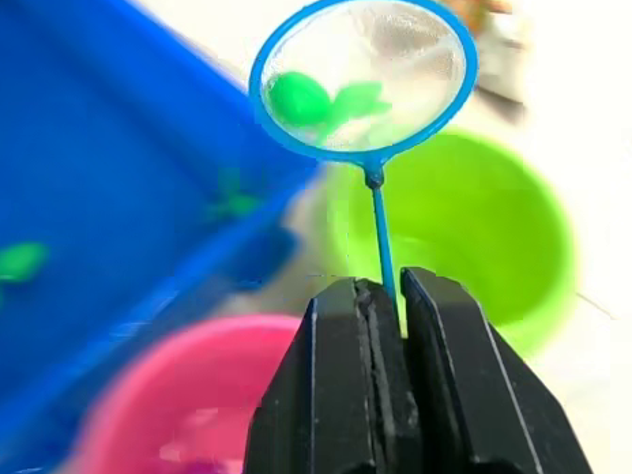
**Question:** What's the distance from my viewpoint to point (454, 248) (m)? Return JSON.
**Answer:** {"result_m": 0.288}

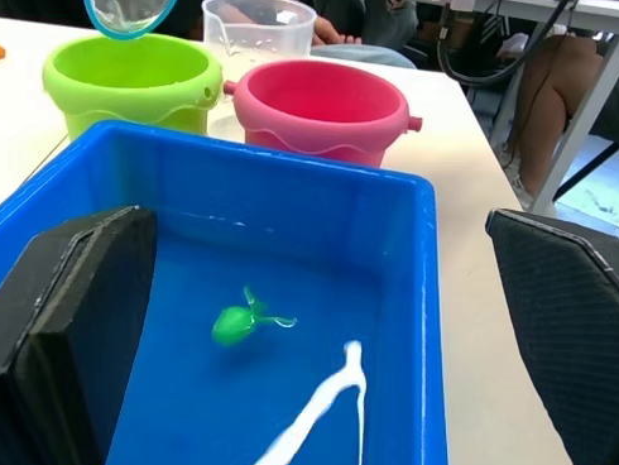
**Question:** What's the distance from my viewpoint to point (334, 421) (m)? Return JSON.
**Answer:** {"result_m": 0.211}

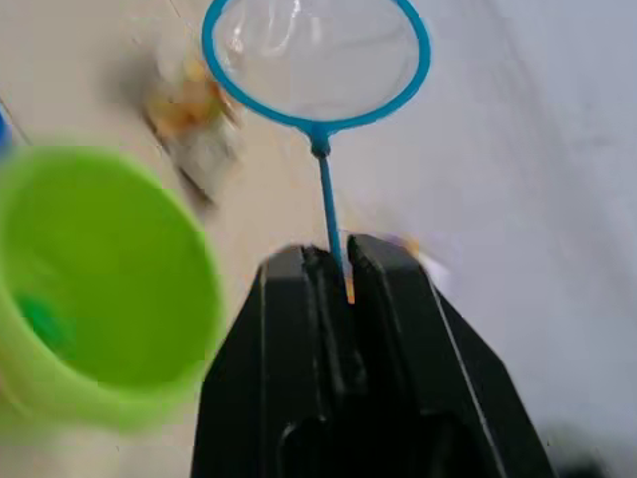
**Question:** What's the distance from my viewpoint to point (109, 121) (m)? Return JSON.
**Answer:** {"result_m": 0.362}

